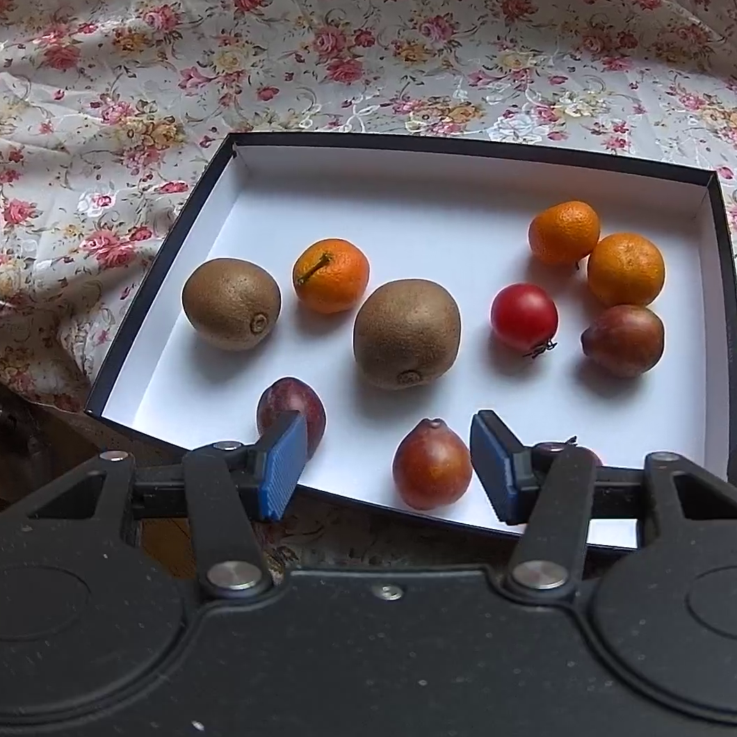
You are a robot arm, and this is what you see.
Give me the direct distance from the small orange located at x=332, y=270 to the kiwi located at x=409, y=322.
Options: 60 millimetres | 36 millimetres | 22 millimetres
60 millimetres
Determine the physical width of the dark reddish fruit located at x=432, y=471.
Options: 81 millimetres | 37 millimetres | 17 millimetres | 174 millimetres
37 millimetres
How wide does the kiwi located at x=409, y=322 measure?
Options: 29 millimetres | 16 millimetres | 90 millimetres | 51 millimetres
51 millimetres
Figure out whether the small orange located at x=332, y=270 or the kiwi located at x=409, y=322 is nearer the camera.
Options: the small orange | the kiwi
the kiwi
